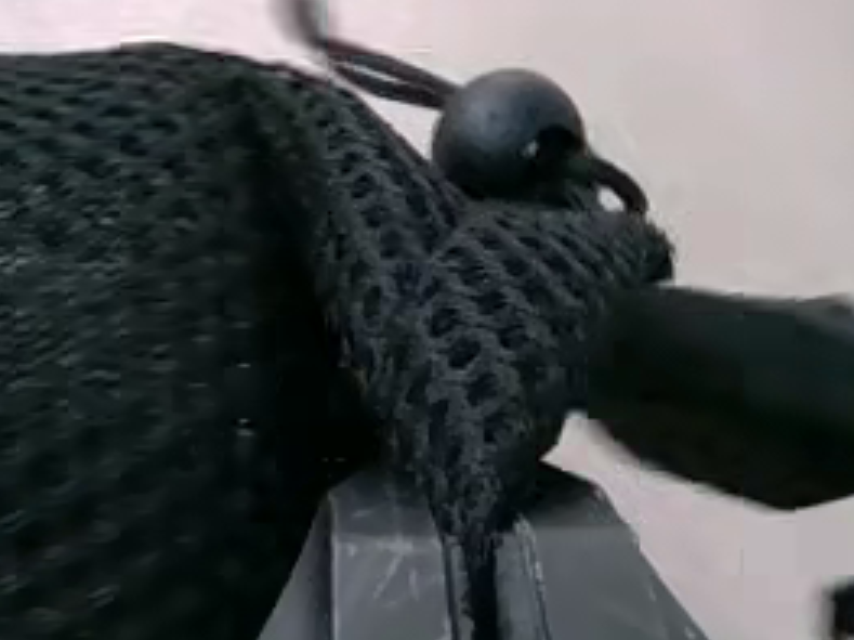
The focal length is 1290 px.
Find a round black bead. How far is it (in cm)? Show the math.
Position in the image: (511, 118)
Edges: (464, 89), (546, 177)
Size in the image = √((546 − 464)² + (177 − 89)²) = 120 px
True size ≈ 1.1 cm
Depth = focal length × true size / size in the image = 1290 × 1.1 / 120 = 11.8 cm
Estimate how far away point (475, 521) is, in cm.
7.4
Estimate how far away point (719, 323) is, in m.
0.142
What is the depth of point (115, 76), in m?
0.110
